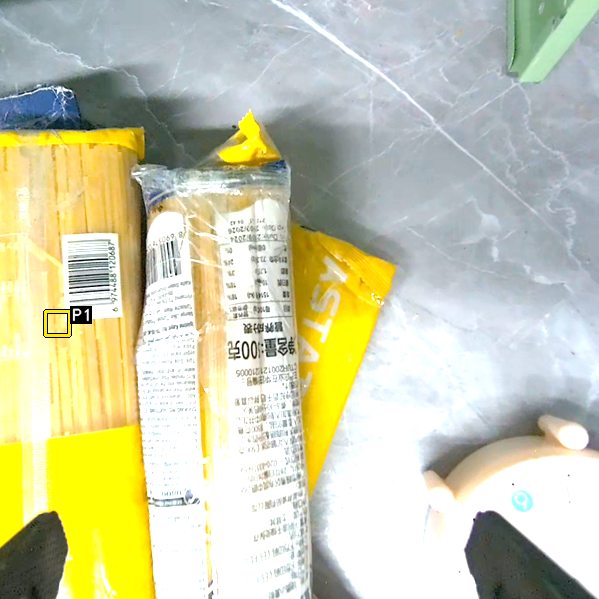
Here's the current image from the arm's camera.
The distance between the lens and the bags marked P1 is 186 mm.
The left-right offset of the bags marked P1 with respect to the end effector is 90 mm left.
